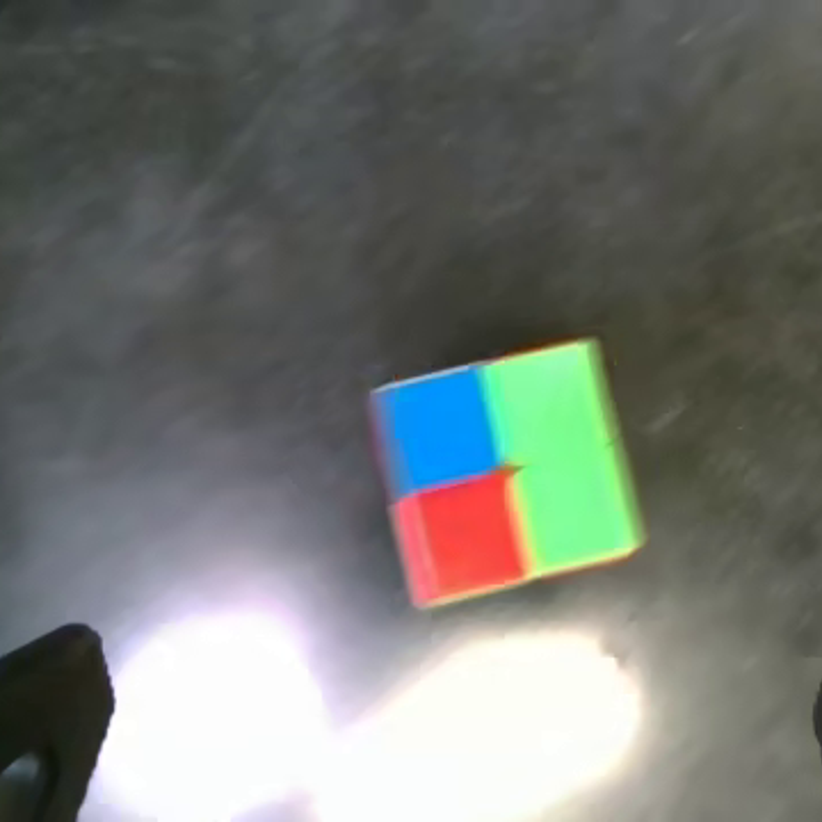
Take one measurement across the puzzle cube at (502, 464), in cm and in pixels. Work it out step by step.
Actual size ≈ 5.4 cm
Opposite edges: (477, 363), (530, 578)
Size in pixels = √((530 − 477)² + (578 − 363)²) = 221 px
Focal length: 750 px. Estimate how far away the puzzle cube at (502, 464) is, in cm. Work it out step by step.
Distance from the camera = focal length × actual size ÷ size in pixels = 750 × 5.4 ÷ 221 = 18.3 cm
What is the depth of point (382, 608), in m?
0.217
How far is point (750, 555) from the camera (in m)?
0.220
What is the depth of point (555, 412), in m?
0.182
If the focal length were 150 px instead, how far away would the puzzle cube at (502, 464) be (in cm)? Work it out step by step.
Distance from the camera = focal length × actual size ÷ size in pixels = 150 × 5.4 ÷ 221 = 3.7 cm
